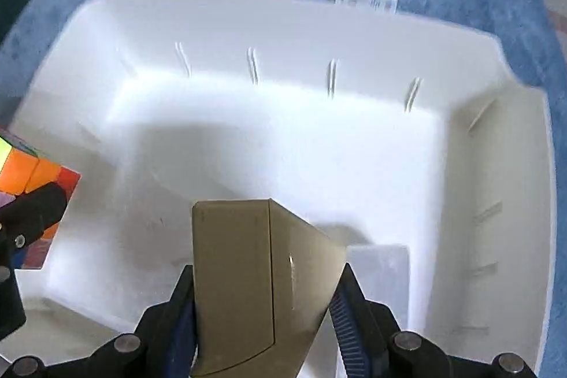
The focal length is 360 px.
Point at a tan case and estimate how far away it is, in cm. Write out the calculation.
Position in the image: (263, 294)
Edges: (194, 295), (333, 296)
Apparent size = √((333 − 194)² + (296 − 295)²) = 139 px
Actual size ≈ 3.9 cm
Distance from the camera = focal length × actual size ÷ apparent size = 360 × 3.9 ÷ 139 = 10.1 cm
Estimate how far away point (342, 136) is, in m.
0.243
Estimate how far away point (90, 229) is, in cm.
23.9
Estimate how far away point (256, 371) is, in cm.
9.0
